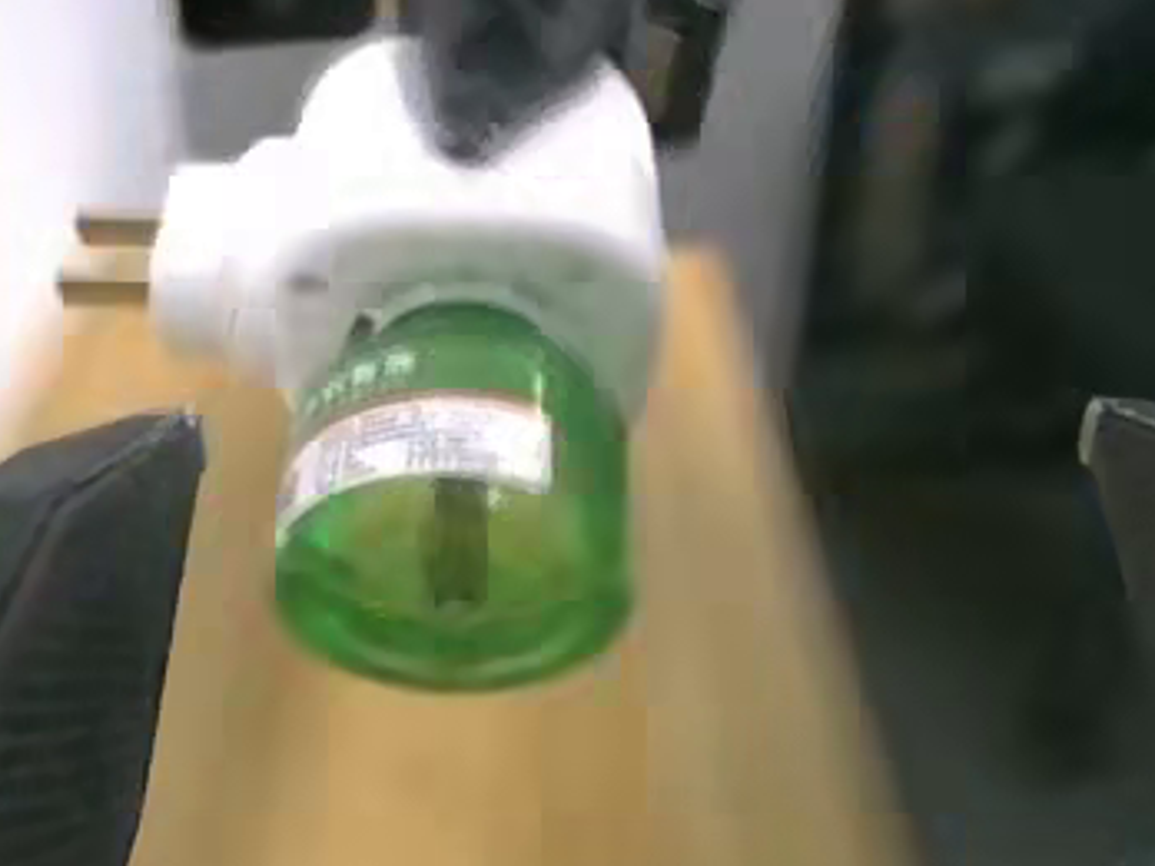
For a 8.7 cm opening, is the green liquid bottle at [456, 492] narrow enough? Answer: Yes.
